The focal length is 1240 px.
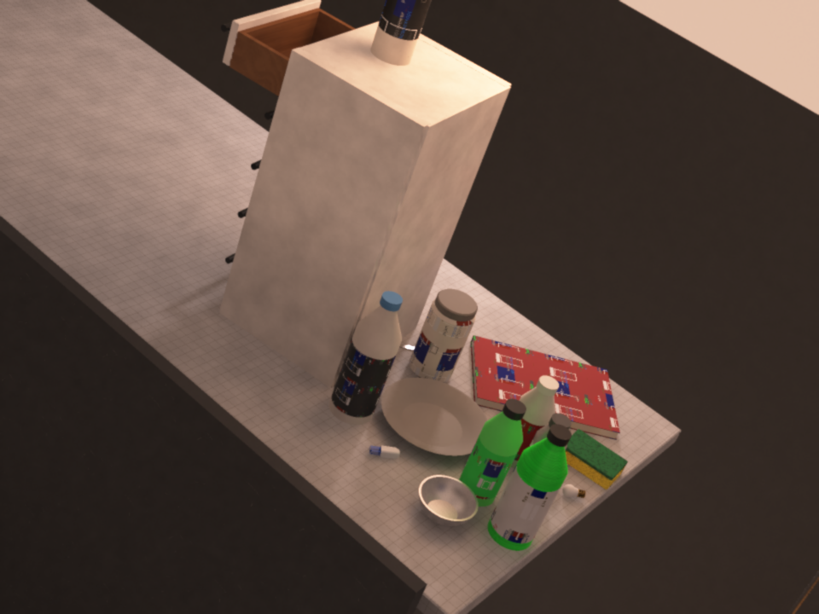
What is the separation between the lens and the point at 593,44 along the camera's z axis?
19.151 feet

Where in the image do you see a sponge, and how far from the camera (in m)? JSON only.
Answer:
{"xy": [594, 460], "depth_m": 1.887}

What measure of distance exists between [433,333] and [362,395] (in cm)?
18.2

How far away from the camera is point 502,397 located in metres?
1.961

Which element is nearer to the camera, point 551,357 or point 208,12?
point 551,357

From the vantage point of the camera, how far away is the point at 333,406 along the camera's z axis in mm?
1824

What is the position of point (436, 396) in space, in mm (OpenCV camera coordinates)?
(42, 138, 1920)

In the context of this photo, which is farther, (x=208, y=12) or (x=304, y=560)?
(x=208, y=12)

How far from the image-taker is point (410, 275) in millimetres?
1894

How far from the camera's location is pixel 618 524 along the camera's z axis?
3119mm

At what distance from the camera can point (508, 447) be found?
170.0 cm

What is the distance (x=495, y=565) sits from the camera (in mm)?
1679

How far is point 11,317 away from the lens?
166.8 centimetres

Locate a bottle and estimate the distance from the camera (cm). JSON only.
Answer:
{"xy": [494, 453], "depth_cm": 170.8}

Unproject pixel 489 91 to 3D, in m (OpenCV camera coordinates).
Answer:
(0.114, -0.309, 1.779)

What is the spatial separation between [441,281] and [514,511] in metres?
0.625

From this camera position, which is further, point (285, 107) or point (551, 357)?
point (551, 357)

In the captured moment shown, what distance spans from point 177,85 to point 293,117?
2.757ft

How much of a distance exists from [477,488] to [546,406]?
160 mm
